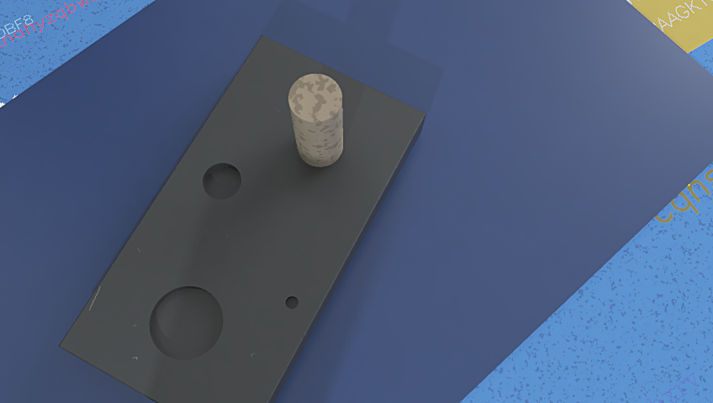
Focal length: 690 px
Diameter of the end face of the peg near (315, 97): 2 cm
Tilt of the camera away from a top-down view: 18°
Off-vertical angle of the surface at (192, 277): 90°
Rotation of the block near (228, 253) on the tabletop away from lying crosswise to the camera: 62°
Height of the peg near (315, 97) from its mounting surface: 5 cm
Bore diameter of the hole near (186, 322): 3 cm
